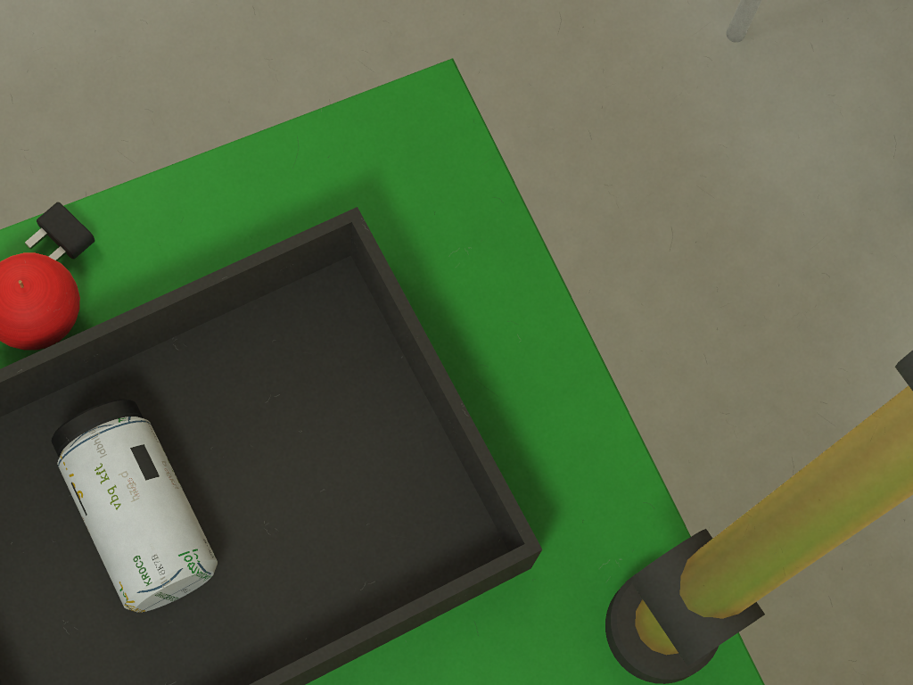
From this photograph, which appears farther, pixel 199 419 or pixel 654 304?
pixel 654 304

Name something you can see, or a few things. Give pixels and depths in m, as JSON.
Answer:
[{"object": "jar", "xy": [133, 506], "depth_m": 1.228}]

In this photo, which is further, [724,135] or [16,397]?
[724,135]

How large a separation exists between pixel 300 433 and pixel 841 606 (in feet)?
3.86

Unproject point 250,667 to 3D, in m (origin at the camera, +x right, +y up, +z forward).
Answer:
(-0.153, -0.242, 1.272)

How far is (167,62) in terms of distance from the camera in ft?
8.06

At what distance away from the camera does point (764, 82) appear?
251.4cm

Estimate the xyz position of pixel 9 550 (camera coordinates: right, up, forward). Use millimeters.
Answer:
(-337, -157, 1286)

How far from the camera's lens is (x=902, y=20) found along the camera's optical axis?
2.56m

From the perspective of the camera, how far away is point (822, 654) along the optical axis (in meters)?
2.26

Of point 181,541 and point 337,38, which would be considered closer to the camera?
point 181,541

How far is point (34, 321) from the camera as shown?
1284 mm

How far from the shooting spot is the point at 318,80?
246.5cm

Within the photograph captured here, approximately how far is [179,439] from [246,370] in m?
0.07

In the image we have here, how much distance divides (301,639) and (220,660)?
0.06 metres

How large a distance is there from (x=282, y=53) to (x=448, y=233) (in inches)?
45.51

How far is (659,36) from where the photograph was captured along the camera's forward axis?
2.53 metres

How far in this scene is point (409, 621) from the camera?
4.060 feet
